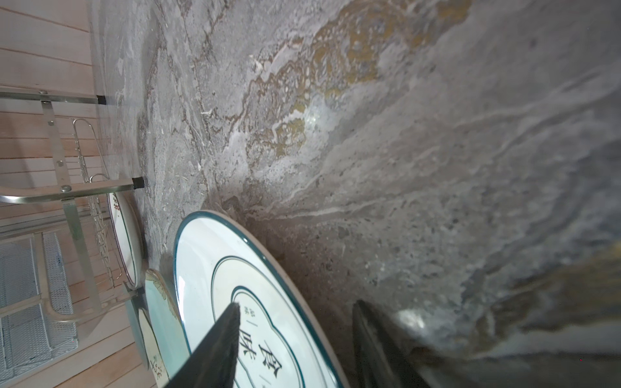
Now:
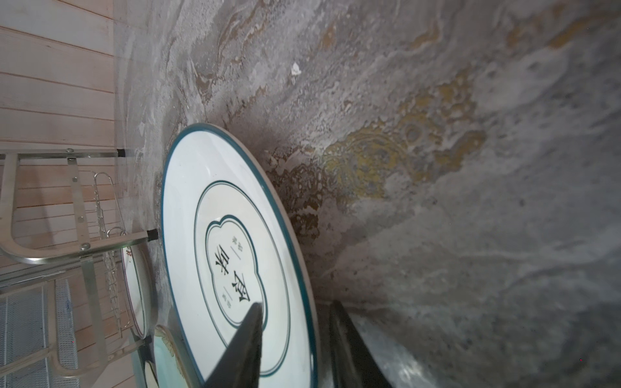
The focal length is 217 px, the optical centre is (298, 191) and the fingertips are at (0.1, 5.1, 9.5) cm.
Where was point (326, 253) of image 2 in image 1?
[312, 159]
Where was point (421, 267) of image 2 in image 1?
[412, 150]
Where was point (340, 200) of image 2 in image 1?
[328, 94]
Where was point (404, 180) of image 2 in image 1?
[400, 51]
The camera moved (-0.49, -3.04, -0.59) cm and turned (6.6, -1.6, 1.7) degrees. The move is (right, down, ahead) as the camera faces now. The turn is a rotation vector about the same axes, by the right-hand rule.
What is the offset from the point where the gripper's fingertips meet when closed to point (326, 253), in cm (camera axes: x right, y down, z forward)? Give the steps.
Match in image 1: (312, 159)
Lens distortion: small, but non-square pixels can throw off triangulation
Depth ≈ 10.5 cm
Right of the camera ≈ 1.4 cm
Down from the camera ≈ 2.8 cm
Offset = (right, down, depth) - fingertips = (1.4, 2.8, 10.5) - (0.1, 5.1, 9.5) = (1.3, -2.3, 1.0) cm
Would the fingertips close on that exact spot? no
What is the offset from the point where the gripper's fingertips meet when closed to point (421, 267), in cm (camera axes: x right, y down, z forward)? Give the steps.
Match in image 1: (412, 150)
Lens distortion: small
Corrected for the turn = (412, 150) rotated by (-6.6, 1.6, -1.7) degrees = (417, 172)
Parallax in y = 172 - 267 = -95 px
Pixels from centre = 172 - 191 = -19 px
Depth = (focal length × move down - pixels from centre × move ahead) / parallax = (217 × (-3.04) - (-19) × (-0.59)) / (-95) = (-659.68 - 11.21) / (-95) = -670.89 / (-95) = 7.1 cm
Right of the camera ≈ 4.0 cm
Down from the camera ≈ 2.3 cm
Offset = (right, down, depth) - fingertips = (4.0, 2.3, 7.1) - (0.1, 5.1, 9.5) = (3.9, -2.8, -2.4) cm
Would the fingertips close on that exact spot? no
